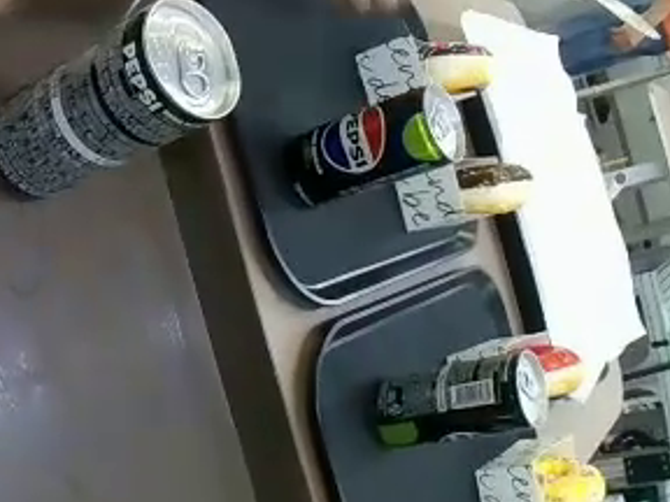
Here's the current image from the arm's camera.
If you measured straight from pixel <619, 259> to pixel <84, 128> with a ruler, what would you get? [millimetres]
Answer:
901
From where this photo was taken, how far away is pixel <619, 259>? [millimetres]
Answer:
1084
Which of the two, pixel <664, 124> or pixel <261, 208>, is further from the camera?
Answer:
pixel <664, 124>
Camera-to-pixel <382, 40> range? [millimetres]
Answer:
722
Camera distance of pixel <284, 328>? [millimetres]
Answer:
523
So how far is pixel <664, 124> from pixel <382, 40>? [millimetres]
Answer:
2279
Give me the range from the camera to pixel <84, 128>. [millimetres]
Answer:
323
